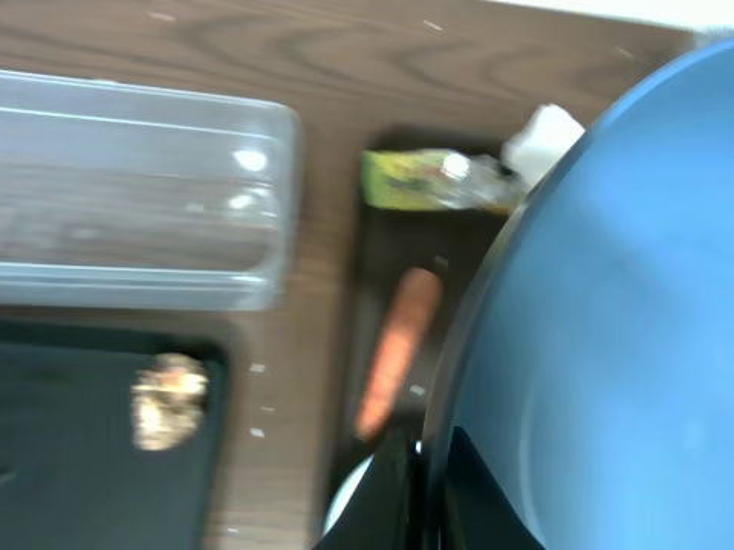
Query: Does a band rising from the image's bottom edge touch the orange carrot before it touches the white tissue?
1) no
2) yes
Result: 2)
Query: Which side edge, right or left, could the white tissue reach with the shorter sideways trip?
1) left
2) right
Result: 2)
Query: To slide the orange carrot toward the white tissue, which way do I push it, left or right, from the camera's view?
1) left
2) right
Result: 2)
Query: Suppose the image is mirrored top-to-bottom; is the orange carrot then positioned higher in it than the white tissue?
1) yes
2) no
Result: 1)
